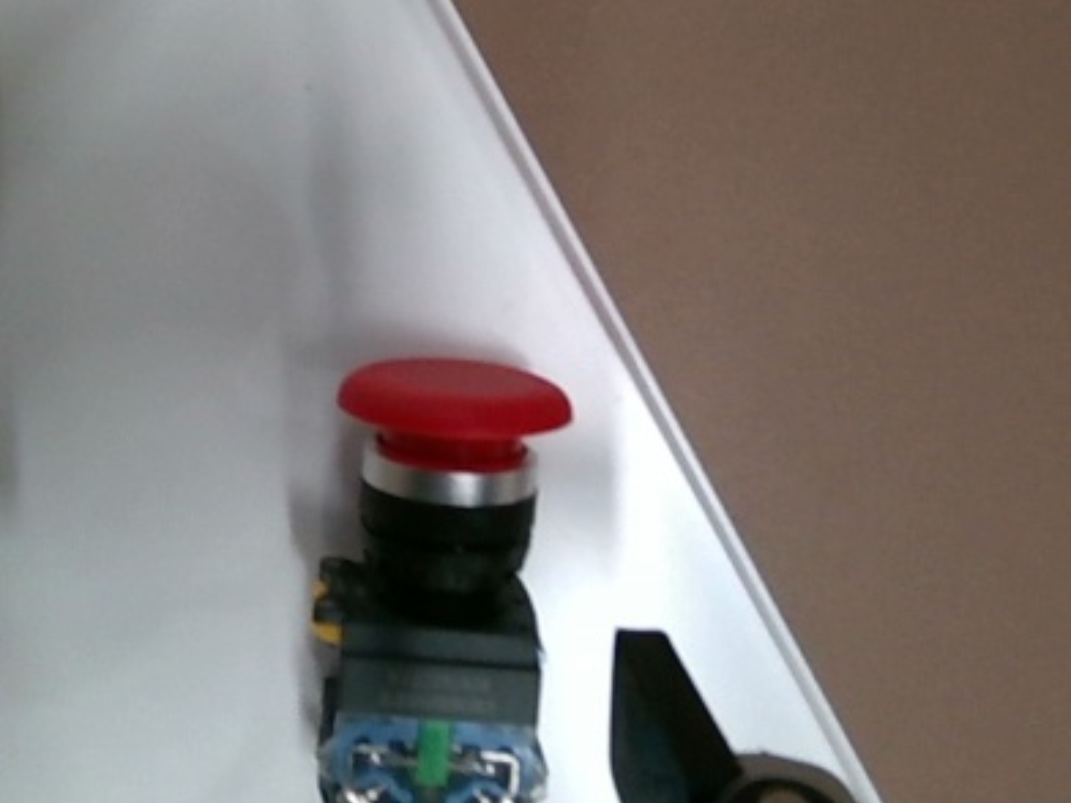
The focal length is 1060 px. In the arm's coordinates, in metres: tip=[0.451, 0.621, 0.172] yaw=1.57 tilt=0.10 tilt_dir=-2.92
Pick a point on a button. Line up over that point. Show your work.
Button: pixel (441, 624)
Where the gripper would land: (314, 638)
Gap right in the picture: about 0.020 m
Gap up in the picture: about 0.003 m
Picture right, in the arm's axes = (cos(yaw), sin(yaw)) = (cos(1.57), sin(1.57)) = (0.001, 1.000)
Picture up, in the arm's axes = (-sin(yaw), cos(yaw)) = (-1.000, 0.001)
Move = gap right * picture right + gap up * picture up = 0.020 * (0.001, 1.000) + 0.003 * (-1.000, 0.001) = (-0.003, 0.020) m
Goal = tip + move = (0.451, 0.621) + (-0.003, 0.020) = (0.448, 0.641) m
Distance to move = sqrt((-0.003)^2 + 0.020^2) = 0.02022 m
Lined up to begin with (within 0.02 m)? 0.02022 >= 0.02, so no
